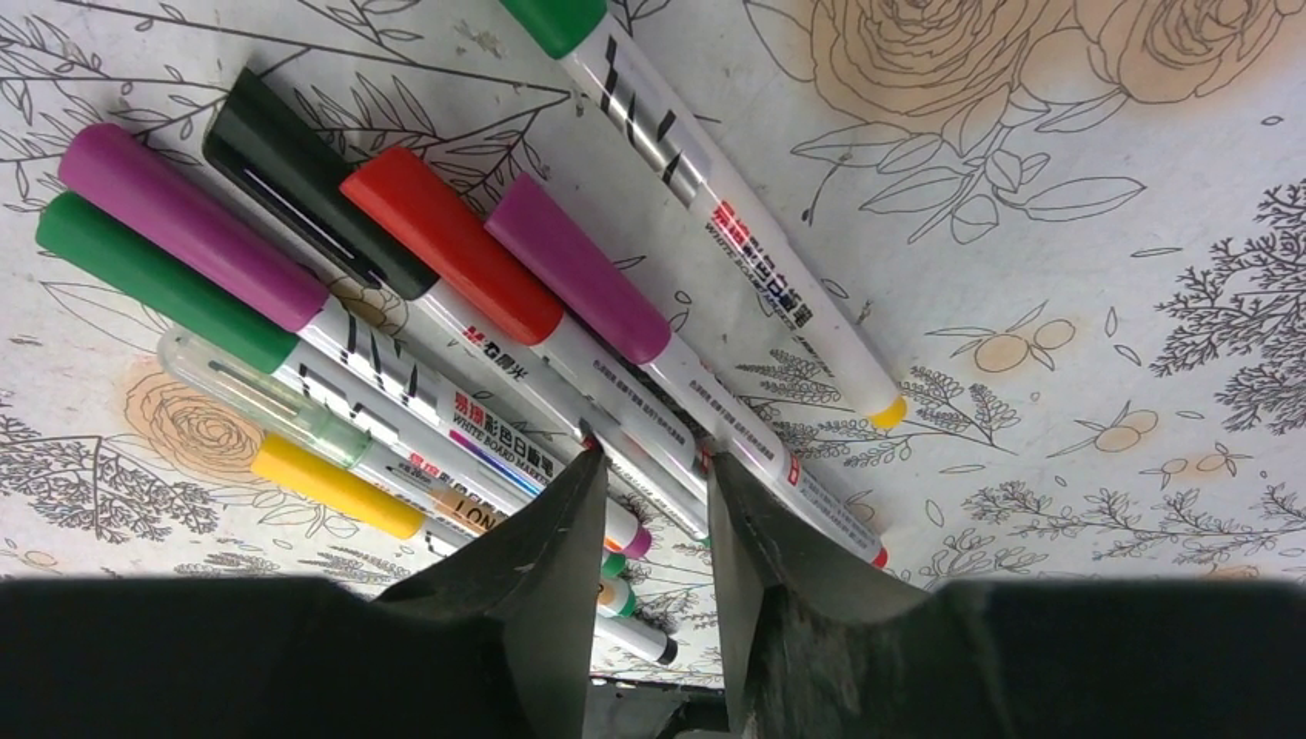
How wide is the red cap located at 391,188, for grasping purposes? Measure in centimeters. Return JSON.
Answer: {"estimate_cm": 1.1}
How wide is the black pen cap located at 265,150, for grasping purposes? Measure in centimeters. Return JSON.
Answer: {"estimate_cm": 1.4}
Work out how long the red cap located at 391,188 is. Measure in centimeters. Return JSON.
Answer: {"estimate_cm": 4.0}
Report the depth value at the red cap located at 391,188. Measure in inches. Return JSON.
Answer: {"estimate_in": 4.0}
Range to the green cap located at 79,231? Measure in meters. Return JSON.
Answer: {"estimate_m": 0.109}
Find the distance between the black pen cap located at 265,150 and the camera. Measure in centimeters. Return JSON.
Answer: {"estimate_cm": 10.2}
